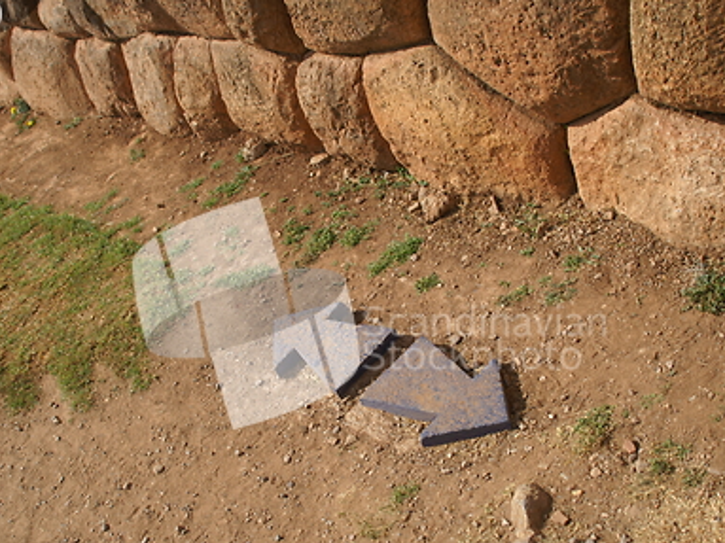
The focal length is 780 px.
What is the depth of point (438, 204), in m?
5.33
